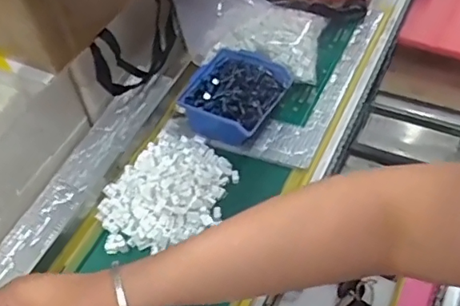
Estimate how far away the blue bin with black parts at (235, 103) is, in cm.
59.1
